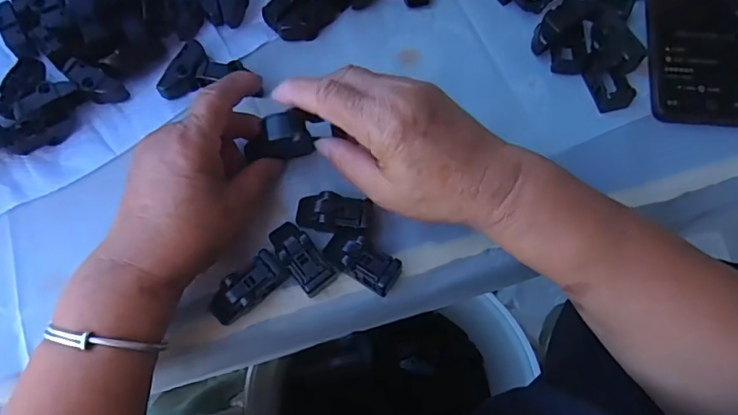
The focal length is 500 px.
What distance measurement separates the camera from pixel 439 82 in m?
0.374

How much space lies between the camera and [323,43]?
1.263 ft

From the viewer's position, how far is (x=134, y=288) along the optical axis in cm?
25.5

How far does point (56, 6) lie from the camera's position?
0.355m

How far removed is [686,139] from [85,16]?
0.435m

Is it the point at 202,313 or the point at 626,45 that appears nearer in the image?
the point at 202,313

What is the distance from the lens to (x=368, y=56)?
1.236 feet

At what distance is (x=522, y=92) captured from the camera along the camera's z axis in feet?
1.220

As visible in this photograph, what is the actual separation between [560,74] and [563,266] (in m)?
0.172

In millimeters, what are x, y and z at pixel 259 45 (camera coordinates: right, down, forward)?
(-85, -125, 385)

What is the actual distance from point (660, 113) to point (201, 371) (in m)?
0.364

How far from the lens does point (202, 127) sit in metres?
0.281

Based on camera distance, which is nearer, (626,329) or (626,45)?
(626,329)

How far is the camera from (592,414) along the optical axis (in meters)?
0.267

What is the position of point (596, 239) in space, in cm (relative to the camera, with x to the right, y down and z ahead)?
(12.2, 1.7, 26.6)

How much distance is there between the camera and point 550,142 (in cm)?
35.5

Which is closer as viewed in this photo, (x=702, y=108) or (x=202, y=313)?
(x=202, y=313)

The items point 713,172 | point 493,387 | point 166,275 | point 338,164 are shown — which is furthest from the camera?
point 493,387

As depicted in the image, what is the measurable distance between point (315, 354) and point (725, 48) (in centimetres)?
52.8

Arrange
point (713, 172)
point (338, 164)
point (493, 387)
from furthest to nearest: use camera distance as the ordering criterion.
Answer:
point (493, 387)
point (713, 172)
point (338, 164)

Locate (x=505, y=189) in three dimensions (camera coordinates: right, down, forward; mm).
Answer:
(74, -10, 269)

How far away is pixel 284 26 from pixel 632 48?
0.258m

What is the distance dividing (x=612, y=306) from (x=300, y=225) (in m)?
0.192
